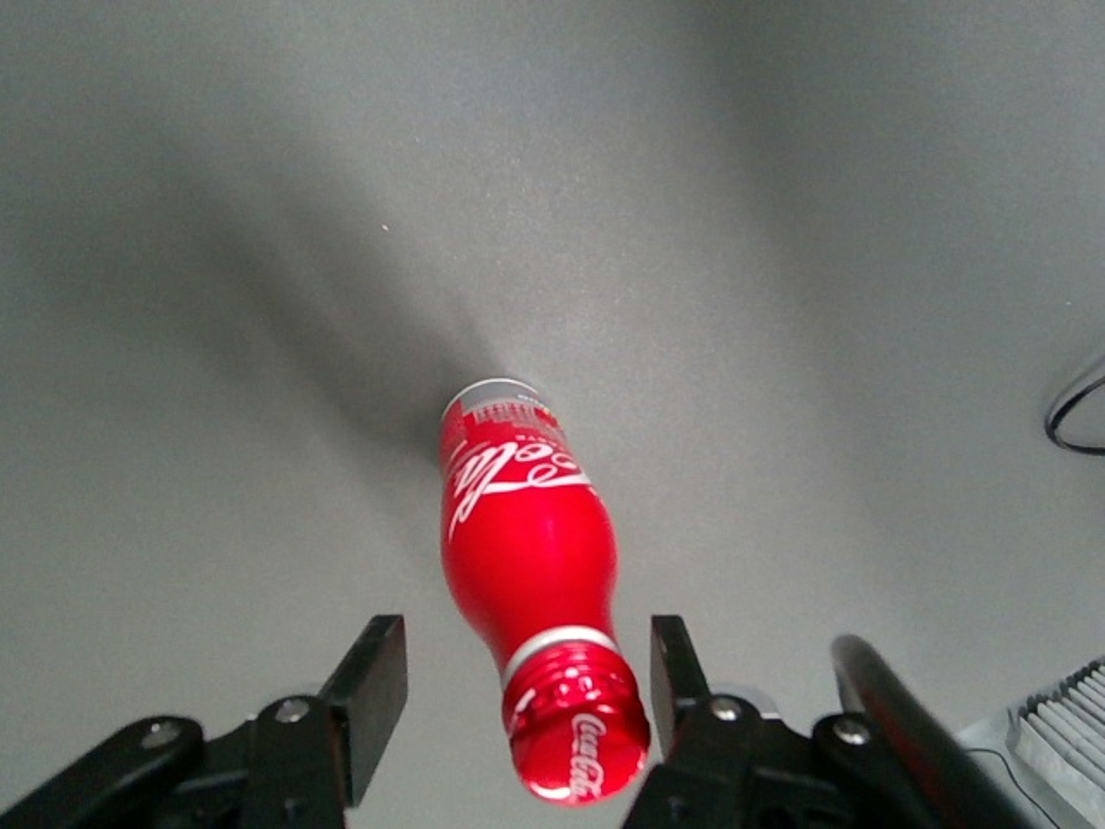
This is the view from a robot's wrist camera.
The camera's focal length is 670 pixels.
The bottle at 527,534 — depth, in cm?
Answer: 17.5 centimeters.
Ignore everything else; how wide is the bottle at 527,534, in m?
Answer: 0.042 meters.
